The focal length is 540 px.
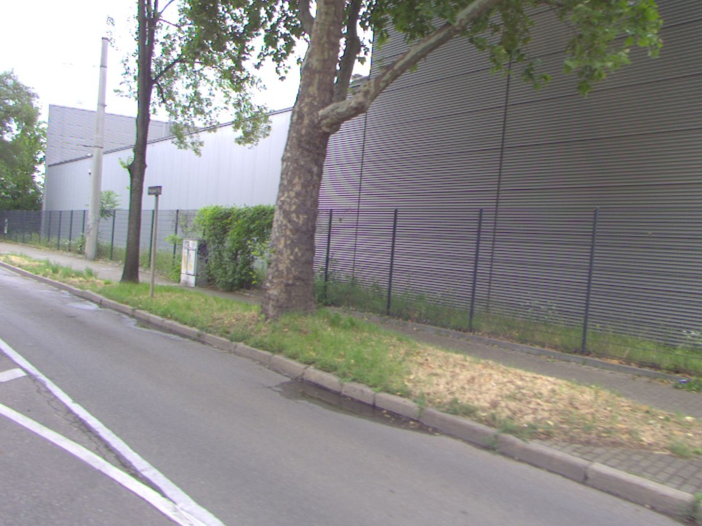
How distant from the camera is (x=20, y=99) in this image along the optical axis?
54.6m

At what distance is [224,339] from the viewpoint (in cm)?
947

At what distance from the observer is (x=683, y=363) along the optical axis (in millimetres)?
7953

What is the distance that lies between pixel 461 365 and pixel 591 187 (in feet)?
22.4

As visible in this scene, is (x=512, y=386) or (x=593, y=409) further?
(x=512, y=386)

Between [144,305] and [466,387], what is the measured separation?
862 centimetres

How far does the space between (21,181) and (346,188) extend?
176ft

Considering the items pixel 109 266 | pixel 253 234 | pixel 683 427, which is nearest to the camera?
pixel 683 427

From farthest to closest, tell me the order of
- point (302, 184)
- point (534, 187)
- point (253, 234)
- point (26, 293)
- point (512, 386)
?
1. point (253, 234)
2. point (26, 293)
3. point (534, 187)
4. point (302, 184)
5. point (512, 386)

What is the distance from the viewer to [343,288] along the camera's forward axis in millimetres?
16974

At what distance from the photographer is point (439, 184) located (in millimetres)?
15773

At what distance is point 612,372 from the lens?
8606 millimetres

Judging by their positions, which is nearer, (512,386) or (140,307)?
(512,386)

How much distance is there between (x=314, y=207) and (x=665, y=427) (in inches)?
243

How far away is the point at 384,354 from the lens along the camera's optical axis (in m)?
7.68

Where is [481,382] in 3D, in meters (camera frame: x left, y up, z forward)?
(-1.63, -1.44, 6.60)

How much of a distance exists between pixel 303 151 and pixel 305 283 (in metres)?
2.13

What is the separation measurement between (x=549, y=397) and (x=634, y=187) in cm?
736

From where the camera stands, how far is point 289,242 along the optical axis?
928 centimetres

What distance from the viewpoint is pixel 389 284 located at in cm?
1466

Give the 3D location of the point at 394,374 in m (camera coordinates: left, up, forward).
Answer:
(-0.56, -1.37, 6.88)

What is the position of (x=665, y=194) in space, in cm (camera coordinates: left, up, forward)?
(-661, 139, 1101)

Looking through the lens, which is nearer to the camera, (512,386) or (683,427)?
(683,427)
